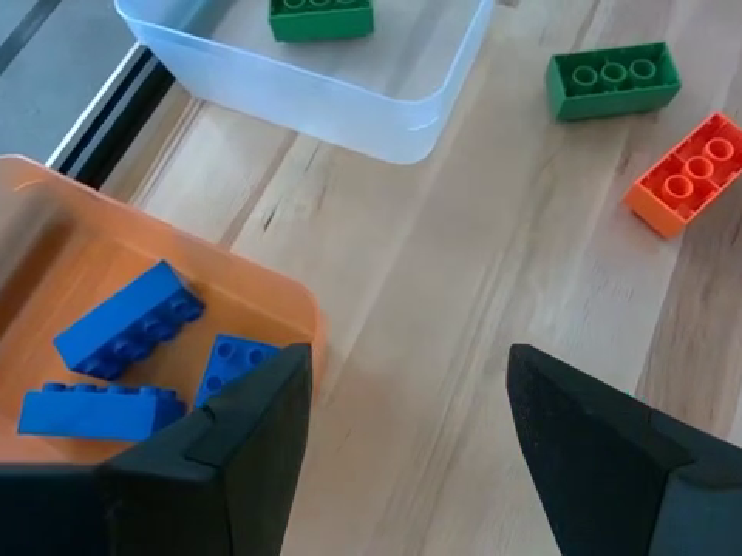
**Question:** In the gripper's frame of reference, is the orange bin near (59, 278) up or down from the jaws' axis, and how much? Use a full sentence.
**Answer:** The up/down offset of the orange bin near (59, 278) from the tool axis, in the gripper's own frame, is 3.8 centimeters down.

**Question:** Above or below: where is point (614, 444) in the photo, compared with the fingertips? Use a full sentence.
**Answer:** Point (614, 444) appears below the fingertips in the photo.

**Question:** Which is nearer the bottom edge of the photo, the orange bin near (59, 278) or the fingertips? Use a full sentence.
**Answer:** The fingertips are closer to the bottom edge than the orange bin near (59, 278).

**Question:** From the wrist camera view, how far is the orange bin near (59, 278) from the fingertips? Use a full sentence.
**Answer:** The separation between the fingertips and the orange bin near (59, 278) measures 25.4 centimeters.

